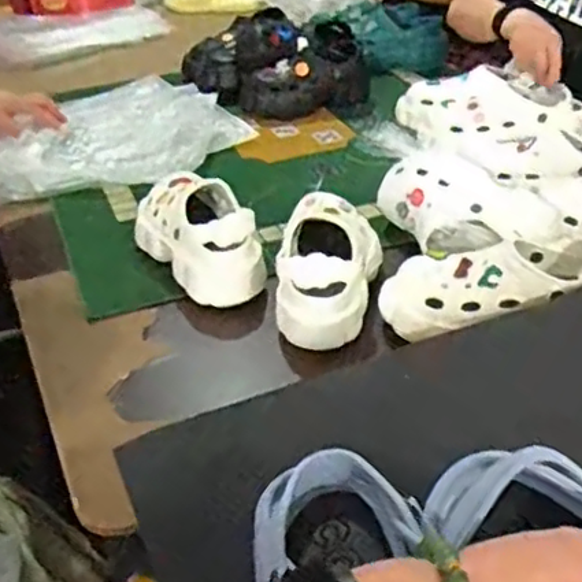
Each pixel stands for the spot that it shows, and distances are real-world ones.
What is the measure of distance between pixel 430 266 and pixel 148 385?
1.123ft

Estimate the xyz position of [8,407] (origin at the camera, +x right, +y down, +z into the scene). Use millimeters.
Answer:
(-527, 217, 1428)

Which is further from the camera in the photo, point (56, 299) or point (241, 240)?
point (56, 299)

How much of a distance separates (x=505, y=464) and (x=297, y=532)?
0.14 m

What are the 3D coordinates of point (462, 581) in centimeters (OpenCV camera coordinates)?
(7.0, 11.8, 31.7)

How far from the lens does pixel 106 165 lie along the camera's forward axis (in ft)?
3.99

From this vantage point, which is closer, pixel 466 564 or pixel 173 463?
pixel 466 564

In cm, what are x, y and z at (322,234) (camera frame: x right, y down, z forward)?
(3.8, -6.9, 95.4)

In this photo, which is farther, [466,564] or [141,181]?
[141,181]

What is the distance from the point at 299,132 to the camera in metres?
1.37

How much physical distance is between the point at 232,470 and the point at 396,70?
1.02m

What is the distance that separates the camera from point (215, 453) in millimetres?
694

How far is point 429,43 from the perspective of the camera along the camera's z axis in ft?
5.24

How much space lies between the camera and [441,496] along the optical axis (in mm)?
481

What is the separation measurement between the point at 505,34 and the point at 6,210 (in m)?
0.85

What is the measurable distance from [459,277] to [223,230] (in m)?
0.28

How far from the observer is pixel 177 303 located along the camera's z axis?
954 mm

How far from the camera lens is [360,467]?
0.49m

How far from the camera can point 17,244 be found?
118.0cm

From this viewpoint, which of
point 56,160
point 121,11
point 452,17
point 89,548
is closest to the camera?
point 89,548

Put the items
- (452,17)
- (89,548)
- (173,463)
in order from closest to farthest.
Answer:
(173,463) < (89,548) < (452,17)

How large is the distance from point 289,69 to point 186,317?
658 mm

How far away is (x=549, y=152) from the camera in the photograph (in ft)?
3.50
